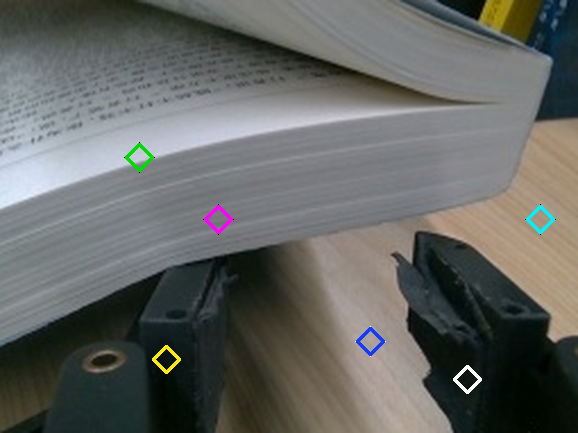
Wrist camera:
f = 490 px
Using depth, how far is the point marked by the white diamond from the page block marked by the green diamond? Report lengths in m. 0.071
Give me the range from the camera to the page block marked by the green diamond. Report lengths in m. 0.096
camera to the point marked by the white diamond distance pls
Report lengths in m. 0.077
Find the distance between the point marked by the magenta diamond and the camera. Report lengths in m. 0.100
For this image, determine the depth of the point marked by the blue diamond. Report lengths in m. 0.154
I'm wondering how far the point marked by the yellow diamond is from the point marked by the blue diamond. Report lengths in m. 0.097
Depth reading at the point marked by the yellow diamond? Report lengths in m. 0.069
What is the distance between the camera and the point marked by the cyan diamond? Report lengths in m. 0.196
